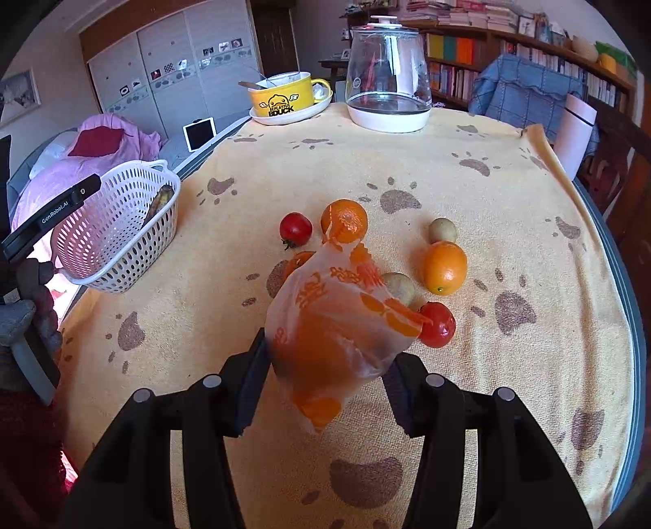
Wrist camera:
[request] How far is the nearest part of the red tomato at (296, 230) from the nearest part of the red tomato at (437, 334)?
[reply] 11 cm.
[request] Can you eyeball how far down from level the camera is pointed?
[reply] 51°.
